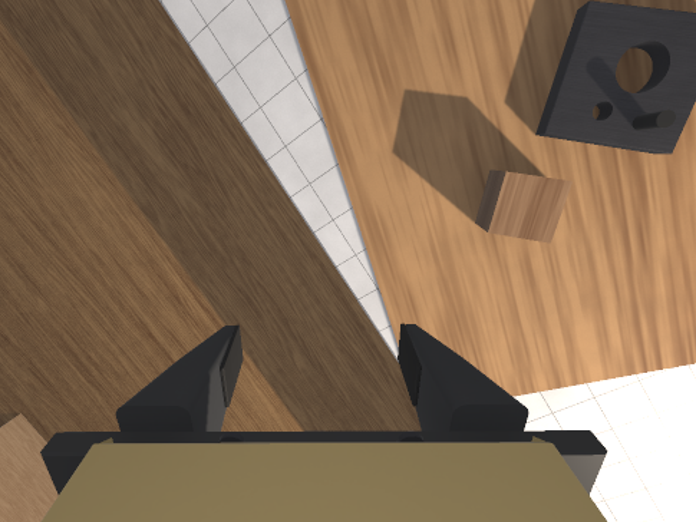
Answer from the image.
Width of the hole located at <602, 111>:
11 millimeters
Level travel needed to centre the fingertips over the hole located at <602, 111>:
168 millimeters
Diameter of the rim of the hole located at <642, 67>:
28 millimeters
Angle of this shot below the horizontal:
74 degrees
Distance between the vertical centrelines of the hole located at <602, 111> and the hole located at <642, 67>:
28 millimeters
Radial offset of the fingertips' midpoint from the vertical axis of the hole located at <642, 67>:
194 millimeters
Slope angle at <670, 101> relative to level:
0 degrees
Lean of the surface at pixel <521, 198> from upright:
90 degrees
